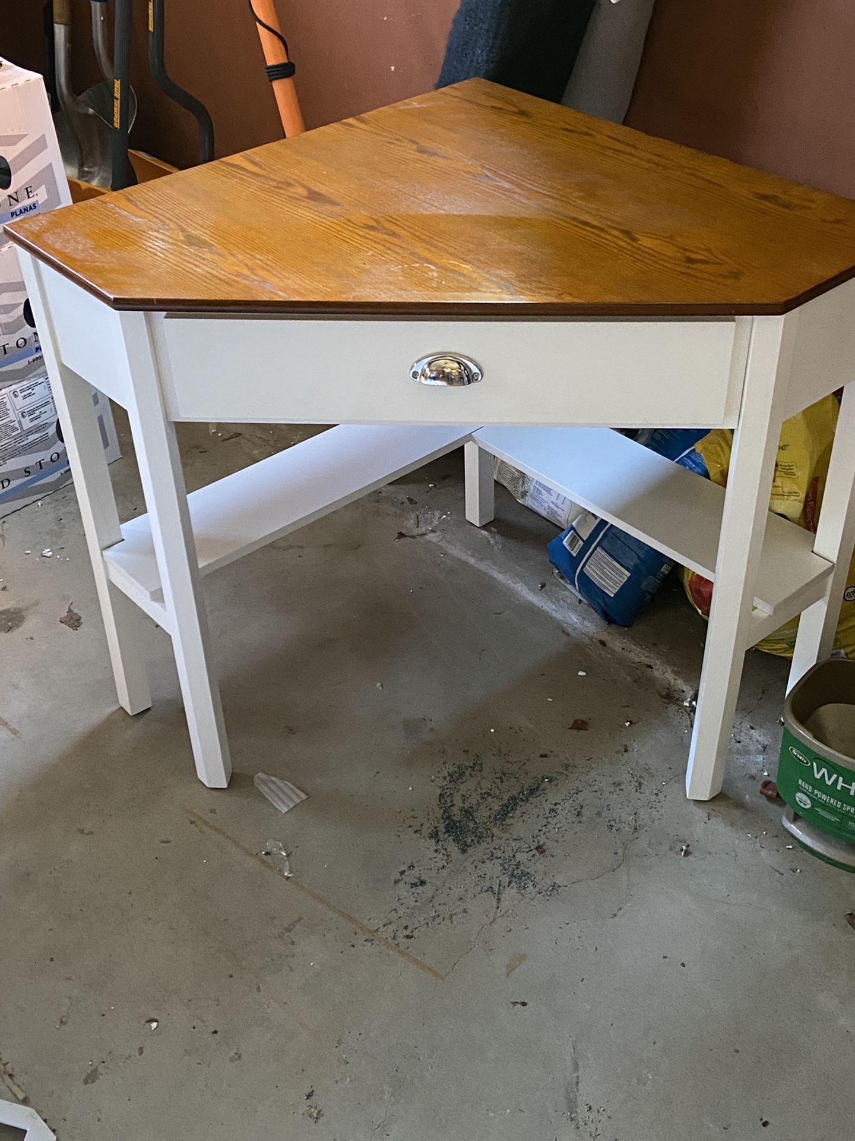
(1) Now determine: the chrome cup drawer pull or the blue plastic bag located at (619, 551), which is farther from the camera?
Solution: blue plastic bag
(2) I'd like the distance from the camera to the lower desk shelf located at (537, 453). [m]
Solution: 2.46
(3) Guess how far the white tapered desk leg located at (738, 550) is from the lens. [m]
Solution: 2.09
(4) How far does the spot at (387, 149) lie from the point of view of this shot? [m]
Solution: 2.23
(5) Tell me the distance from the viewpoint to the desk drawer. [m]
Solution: 1.94
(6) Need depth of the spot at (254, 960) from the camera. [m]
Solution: 2.16
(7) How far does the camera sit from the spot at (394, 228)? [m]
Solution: 2.04
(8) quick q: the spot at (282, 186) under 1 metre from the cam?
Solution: No.
